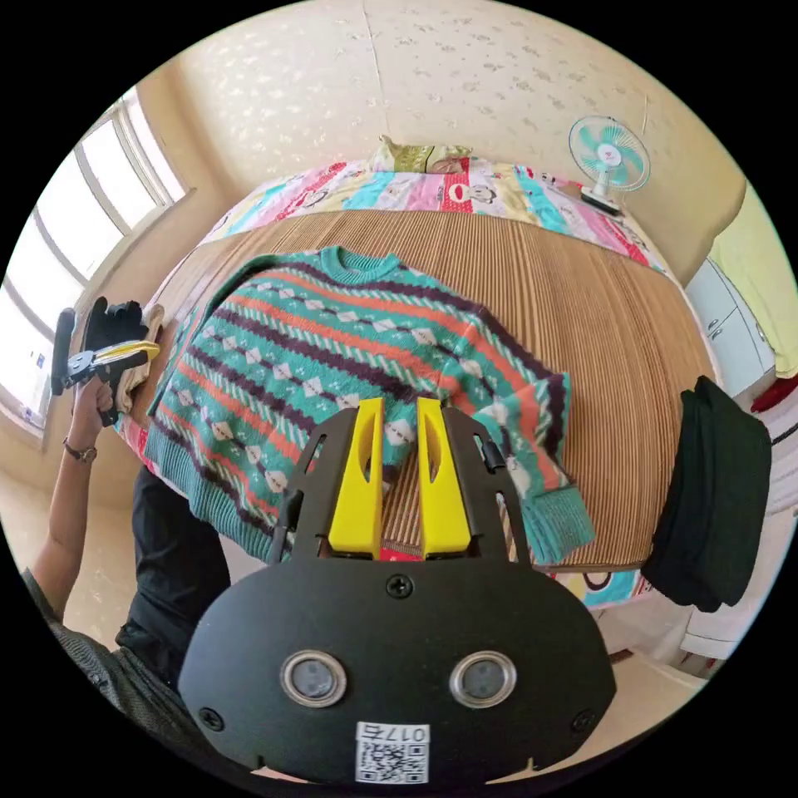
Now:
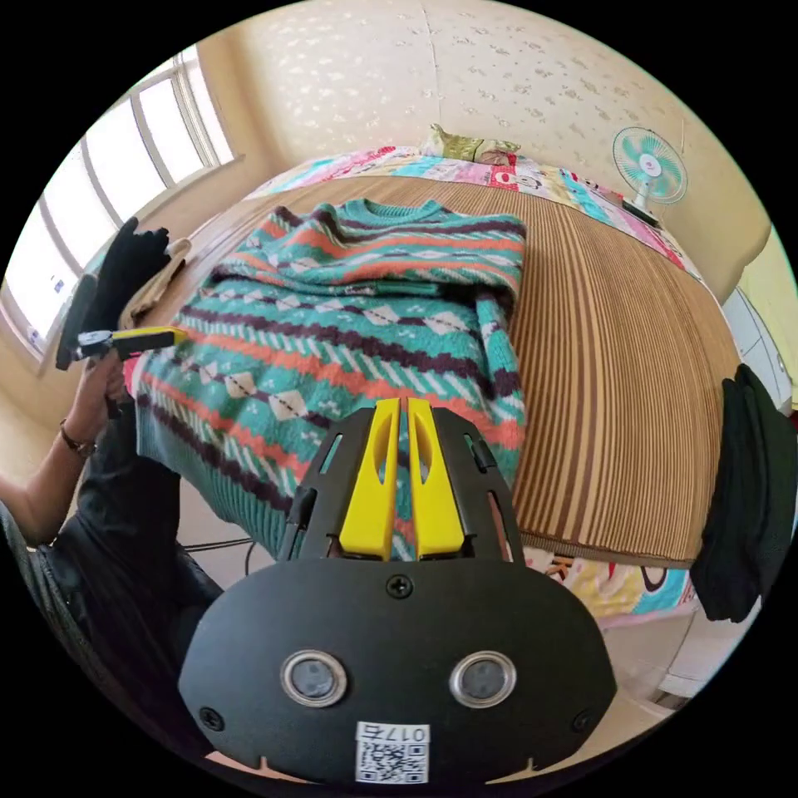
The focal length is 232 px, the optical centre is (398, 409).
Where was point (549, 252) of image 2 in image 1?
[504, 296]
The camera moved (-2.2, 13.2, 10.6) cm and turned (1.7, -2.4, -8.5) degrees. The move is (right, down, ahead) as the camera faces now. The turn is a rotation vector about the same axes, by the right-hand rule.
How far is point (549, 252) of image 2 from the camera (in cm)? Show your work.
In image 1: (504, 296)
Lens distortion: too large to triangulate
Depth by eye ≈ 38.4 cm
